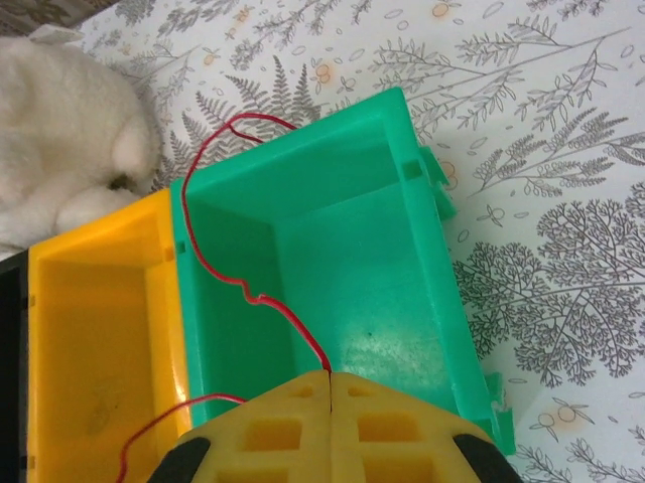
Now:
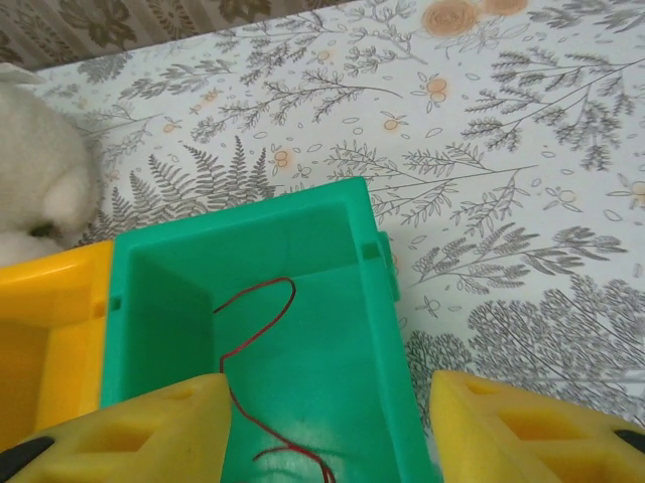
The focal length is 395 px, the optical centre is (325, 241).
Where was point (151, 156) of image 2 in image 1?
[198, 93]
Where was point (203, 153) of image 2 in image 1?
[245, 81]
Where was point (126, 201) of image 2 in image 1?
[183, 143]
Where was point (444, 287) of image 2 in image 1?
[509, 193]
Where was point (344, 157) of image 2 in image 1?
[389, 60]
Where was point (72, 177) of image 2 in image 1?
[131, 128]
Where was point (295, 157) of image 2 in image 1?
[337, 69]
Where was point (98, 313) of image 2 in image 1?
[168, 256]
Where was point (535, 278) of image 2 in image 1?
[620, 171]
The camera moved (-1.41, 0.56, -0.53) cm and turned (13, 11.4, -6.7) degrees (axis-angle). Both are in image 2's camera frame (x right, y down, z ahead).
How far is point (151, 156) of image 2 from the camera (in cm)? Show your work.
In image 1: (198, 93)
Lens distortion: small
Corrected for the turn = (198, 93) rotated by (-13, -11.4, 6.7) degrees = (130, 163)
Shift in x = 130 - 151 = -21 px
Pixels from centre = 130 - 325 = -195 px
Depth = (focal length × move right - pixels from centre × move ahead) / shift = (395 × (-1.41) - (-195) × (-0.53)) / (-21) = (-556.95 - 103.35) / (-21) = -660.3 / (-21) = 31.4 cm
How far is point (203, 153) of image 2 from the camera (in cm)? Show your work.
In image 1: (245, 81)
Lens distortion: small
Corrected for the turn = (245, 81) rotated by (-13, -11.4, 6.7) degrees = (181, 160)
Shift in x = 181 - 203 = -22 px
Pixels from centre = 181 - 325 = -144 px
Depth = (focal length × move right - pixels from centre × move ahead) / shift = (395 × (-1.41) - (-144) × (-0.53)) / (-22) = (-556.95 - 76.32) / (-22) = -633.27 / (-22) = 28.8 cm
